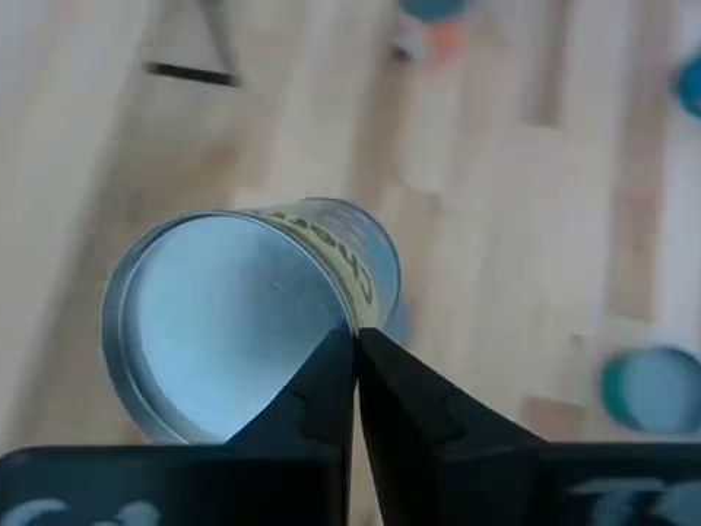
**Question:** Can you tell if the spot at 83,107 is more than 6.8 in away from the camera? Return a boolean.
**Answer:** true

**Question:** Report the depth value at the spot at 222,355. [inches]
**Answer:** 4.4

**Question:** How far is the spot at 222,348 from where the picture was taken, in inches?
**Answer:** 4.3

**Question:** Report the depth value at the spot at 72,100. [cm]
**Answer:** 35.2

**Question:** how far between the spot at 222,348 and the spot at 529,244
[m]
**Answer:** 0.336

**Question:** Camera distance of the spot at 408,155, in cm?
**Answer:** 41.4

